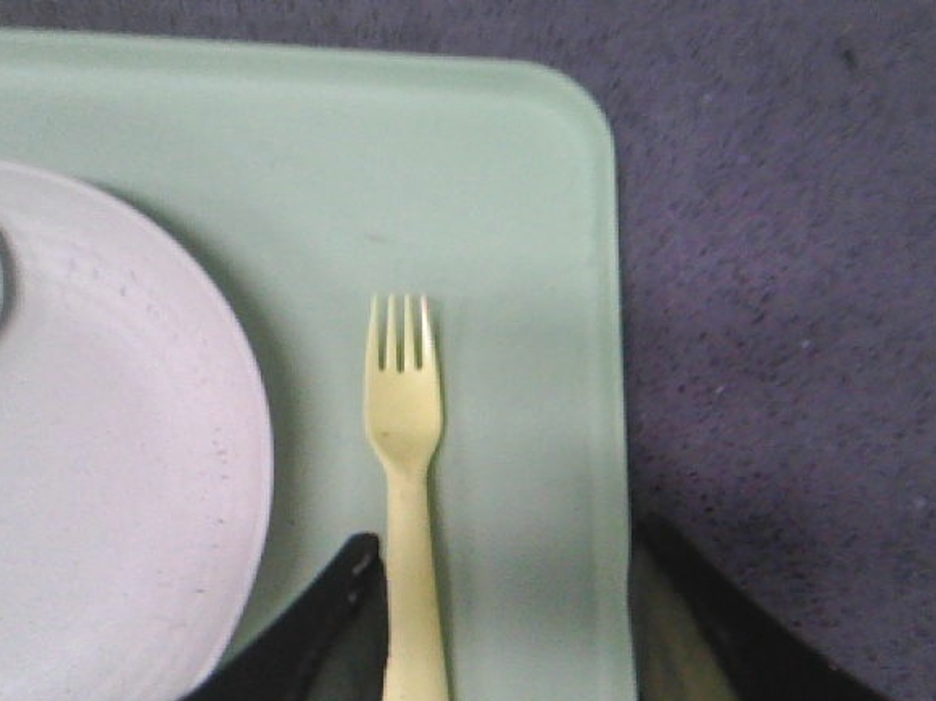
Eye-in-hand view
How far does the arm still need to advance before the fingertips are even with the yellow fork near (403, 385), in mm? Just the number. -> 142
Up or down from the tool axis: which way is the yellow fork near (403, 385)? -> down
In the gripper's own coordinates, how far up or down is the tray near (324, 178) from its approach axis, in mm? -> 35 up
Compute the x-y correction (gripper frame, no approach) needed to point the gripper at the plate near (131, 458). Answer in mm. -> 117 left and 41 down
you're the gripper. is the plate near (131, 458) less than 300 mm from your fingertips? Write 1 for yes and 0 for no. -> 1
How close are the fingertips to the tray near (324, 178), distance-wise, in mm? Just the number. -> 201
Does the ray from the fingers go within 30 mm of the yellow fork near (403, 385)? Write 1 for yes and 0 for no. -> 0
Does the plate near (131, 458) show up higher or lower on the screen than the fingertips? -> higher
